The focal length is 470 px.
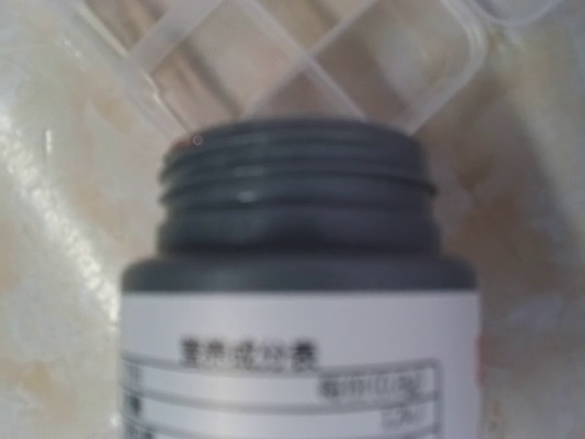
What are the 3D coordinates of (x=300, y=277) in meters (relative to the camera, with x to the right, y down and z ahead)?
(0.002, 0.008, 0.061)

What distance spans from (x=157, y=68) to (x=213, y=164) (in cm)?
4.6

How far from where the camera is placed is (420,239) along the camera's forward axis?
7.6 cm

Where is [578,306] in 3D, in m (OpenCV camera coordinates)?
(0.082, 0.025, 0.118)

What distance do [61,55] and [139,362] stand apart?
8.2 cm

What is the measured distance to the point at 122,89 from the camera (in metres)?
0.109

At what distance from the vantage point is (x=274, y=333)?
0.197 feet

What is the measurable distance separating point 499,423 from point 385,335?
3.68 inches

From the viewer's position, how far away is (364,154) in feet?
0.239

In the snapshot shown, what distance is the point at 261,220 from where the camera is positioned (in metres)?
0.071

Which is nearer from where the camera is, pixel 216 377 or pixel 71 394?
pixel 216 377

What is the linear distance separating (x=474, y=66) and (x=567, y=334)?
7.9 centimetres

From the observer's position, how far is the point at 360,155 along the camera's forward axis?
7.3 cm

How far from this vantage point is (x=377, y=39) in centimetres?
10.5

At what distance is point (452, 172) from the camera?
0.366 feet

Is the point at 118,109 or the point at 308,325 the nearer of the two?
the point at 308,325

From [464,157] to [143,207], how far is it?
0.266 ft

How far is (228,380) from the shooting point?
60mm

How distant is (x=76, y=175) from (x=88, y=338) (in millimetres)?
45

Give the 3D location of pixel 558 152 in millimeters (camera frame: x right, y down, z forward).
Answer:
(70, -17, 110)
